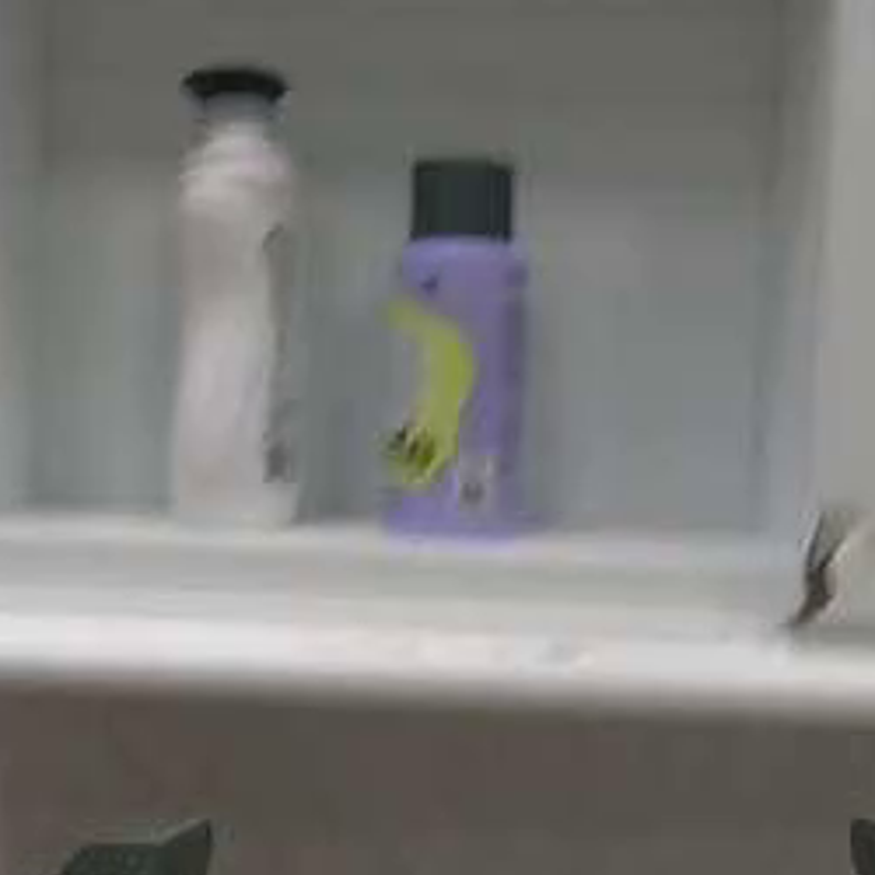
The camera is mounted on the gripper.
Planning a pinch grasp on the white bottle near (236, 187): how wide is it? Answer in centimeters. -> ~3.4 cm.
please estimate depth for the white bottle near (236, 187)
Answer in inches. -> ~17.1 in.
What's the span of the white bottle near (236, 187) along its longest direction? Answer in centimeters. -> ~14.7 cm.
